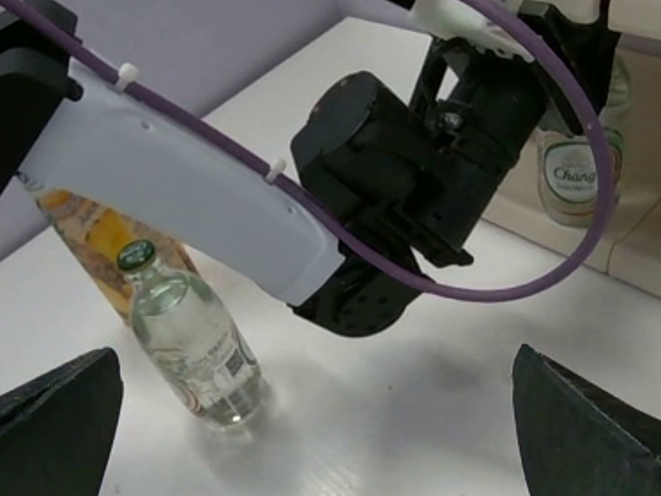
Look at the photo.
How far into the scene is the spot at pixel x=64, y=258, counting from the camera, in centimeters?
77.3

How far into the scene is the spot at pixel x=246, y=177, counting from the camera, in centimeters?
37.5

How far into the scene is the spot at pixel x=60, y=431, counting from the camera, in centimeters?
11.9

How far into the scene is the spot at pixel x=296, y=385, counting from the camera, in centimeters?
54.8

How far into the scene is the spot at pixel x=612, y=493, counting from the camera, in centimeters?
9.1

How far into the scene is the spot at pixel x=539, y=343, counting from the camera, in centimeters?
50.9

